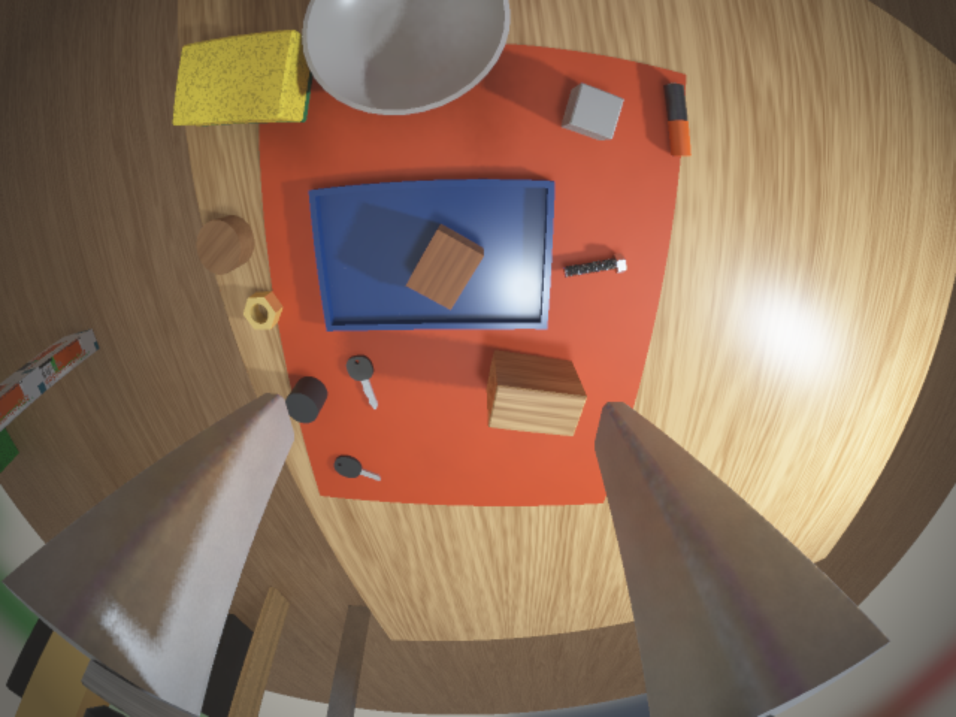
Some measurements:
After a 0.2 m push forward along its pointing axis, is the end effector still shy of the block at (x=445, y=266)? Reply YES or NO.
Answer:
NO
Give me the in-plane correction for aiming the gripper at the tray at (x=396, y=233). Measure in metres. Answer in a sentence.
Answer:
The offset is 0.045 m to the left and 0.017 m up.
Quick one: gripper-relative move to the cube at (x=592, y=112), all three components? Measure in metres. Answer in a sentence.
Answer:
It's 0.075 m to the right, 0.097 m up and 0.156 m forward.
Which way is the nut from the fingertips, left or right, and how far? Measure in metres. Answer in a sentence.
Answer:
I'd say 0.160 m to the left.
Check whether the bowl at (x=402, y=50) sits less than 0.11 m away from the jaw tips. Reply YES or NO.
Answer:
NO
